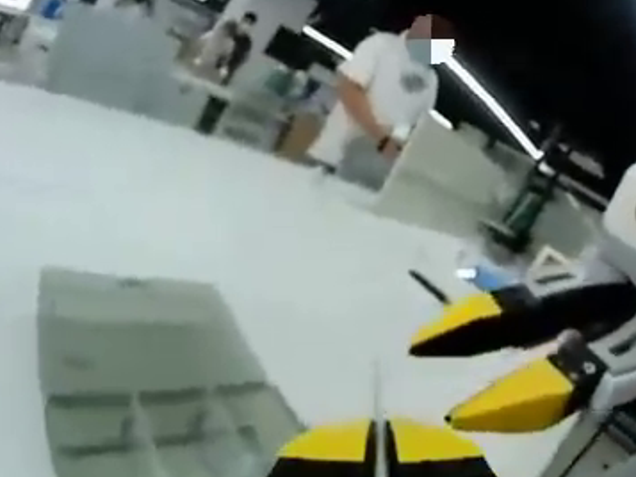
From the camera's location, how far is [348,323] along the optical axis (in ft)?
1.593

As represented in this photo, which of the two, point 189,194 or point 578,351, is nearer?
point 578,351

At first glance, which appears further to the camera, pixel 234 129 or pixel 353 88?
pixel 234 129

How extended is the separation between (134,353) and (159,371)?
0.023 metres

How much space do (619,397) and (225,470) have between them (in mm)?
236

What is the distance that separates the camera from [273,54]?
140.27 inches

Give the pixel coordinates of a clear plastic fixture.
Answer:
(145,412)

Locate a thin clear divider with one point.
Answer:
(376, 390)

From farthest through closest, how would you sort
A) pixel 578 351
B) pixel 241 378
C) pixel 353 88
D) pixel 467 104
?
pixel 467 104 → pixel 353 88 → pixel 241 378 → pixel 578 351

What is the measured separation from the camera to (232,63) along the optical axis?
373.8cm

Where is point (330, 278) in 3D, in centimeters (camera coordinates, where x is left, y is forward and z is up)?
(-1.9, 59.3, -6.3)

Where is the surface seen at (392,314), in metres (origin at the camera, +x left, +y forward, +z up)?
(-0.114, 0.568, -0.117)

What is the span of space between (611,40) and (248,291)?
359.3cm

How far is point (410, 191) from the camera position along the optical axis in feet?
4.084

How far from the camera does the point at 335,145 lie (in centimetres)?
153.8

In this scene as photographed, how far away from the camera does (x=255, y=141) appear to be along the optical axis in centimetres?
317.4

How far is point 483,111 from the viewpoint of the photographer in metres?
4.577

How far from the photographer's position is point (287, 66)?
11.752ft

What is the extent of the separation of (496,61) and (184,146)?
14.614ft

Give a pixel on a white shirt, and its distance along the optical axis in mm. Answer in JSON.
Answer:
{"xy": [385, 91], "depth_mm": 1448}
